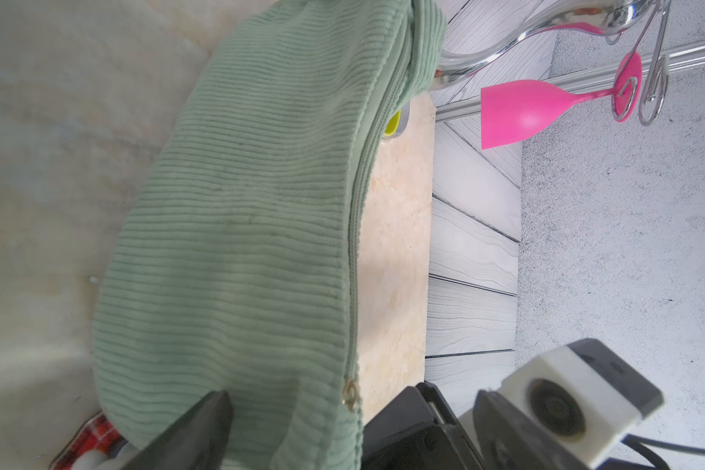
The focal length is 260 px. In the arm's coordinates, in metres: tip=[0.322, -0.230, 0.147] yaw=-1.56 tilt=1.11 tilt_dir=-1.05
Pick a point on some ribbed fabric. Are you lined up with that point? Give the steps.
Ribbed fabric: at (350, 50)
Spot straight below the gripper: (158, 336)
Offset right in the picture ≈ 0.037 m
Offset up in the picture ≈ 0.145 m
Picture right, in the arm's axes = (cos(yaw), sin(yaw)) = (cos(-1.56), sin(-1.56)) = (0.011, -1.000)
Picture up, in the arm's axes = (-sin(yaw), cos(yaw)) = (1.000, 0.011)
Move = offset right × picture right + offset up × picture up = 0.037 × (0.011, -1.000) + 0.145 × (1.000, 0.011) = (0.145, -0.035) m
New position = tip + move = (0.322, -0.230) + (0.145, -0.035) = (0.467, -0.265) m
Distance to move = √(0.145² + (-0.035)²) = 0.149 m
Lined up (within 0.02 m)? 0.149 ≥ 0.02, so no
